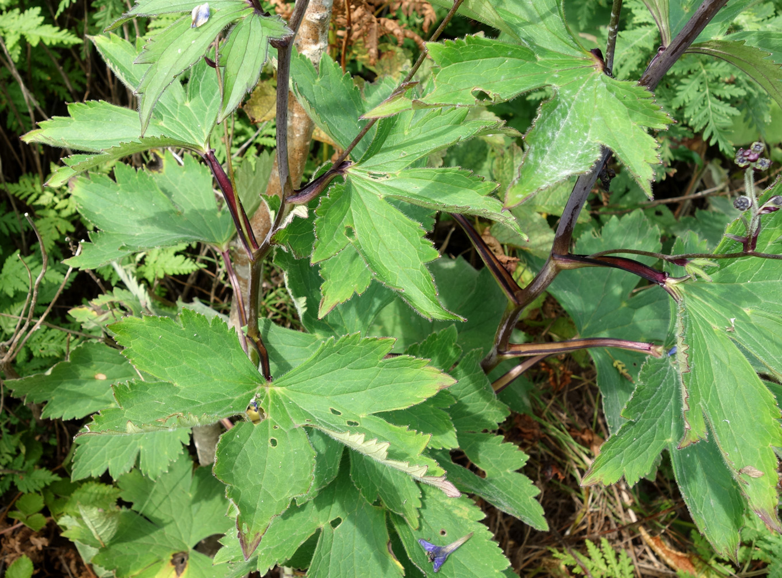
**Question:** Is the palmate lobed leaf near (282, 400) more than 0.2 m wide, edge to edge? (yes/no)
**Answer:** No.

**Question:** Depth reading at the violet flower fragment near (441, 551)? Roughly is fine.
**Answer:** 0.35 m.

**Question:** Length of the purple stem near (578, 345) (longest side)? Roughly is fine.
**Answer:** 0.08 m.

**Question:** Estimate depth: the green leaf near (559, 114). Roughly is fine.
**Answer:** 0.27 m.

